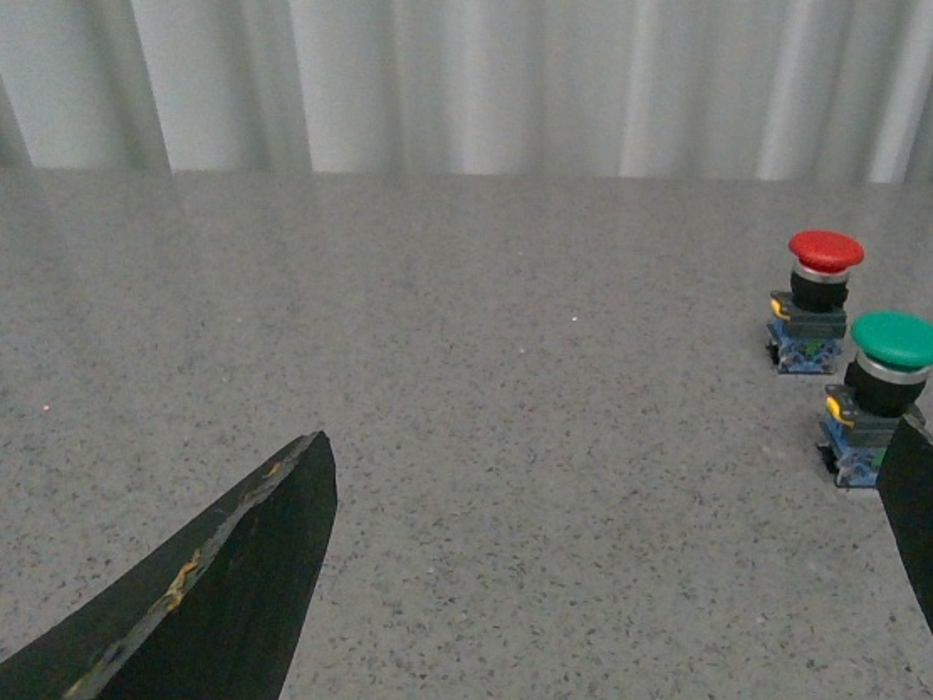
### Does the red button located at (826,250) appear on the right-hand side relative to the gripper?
yes

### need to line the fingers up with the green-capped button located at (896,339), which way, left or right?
right

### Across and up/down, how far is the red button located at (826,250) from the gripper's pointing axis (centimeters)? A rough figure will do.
right 14, down 8

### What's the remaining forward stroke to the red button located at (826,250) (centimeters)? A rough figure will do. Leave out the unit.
24

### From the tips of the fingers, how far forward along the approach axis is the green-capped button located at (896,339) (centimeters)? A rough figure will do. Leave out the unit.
15

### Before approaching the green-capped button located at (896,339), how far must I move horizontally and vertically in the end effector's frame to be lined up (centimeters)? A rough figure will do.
right 14, down 8

